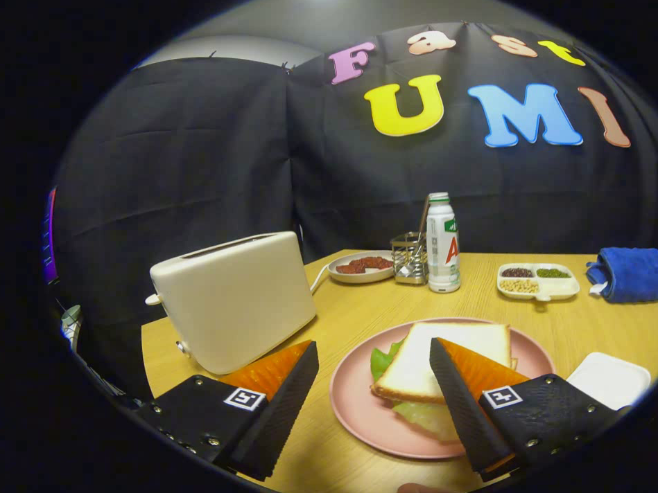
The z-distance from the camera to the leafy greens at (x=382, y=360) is 18.6 cm.
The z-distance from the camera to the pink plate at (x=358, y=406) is 14.9 cm.
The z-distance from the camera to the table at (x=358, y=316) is 34.7 cm.
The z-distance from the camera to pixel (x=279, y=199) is 101.1 cm.
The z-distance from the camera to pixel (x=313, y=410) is 16.5 cm.
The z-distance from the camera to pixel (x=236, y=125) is 82.5 cm.
